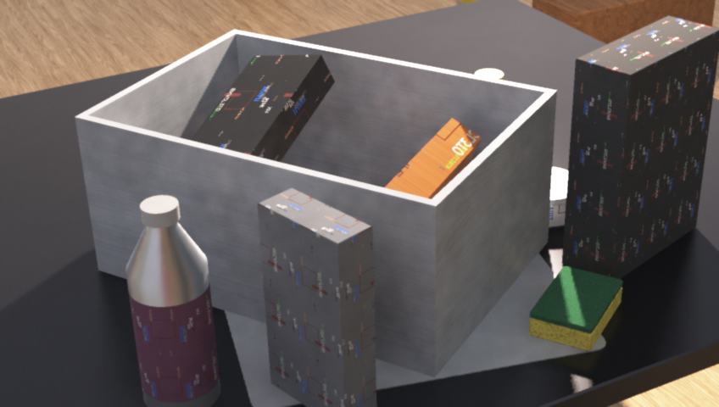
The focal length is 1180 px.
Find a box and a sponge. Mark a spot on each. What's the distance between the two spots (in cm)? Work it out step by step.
Box: at (638, 145), depth: about 109.1 cm
Sponge: at (576, 308), depth: about 106.5 cm
Difference across the image: about 16.1 cm
Depth difference = 109.1 - 106.5 = 2.6 cm
Straight-line distance = sqrt(difference across the image^2 + depth difference^2) = sqrt(16.1^2 + 2.6^2) = 16.3 cm
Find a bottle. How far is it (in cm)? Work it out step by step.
Position in the image: (172, 311)
Edge pixels: (131, 306), (210, 298)
Span in the image = sqrt((210 - 131)^2 + (306 - 298)^2) = 79 px
True span: about 6.3 cm
Depth = focal length * true span / span in the image = 1180 * 6.3 / 79 = 94.1 cm
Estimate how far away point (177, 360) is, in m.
0.958
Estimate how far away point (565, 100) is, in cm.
153.5
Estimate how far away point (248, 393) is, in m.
1.010
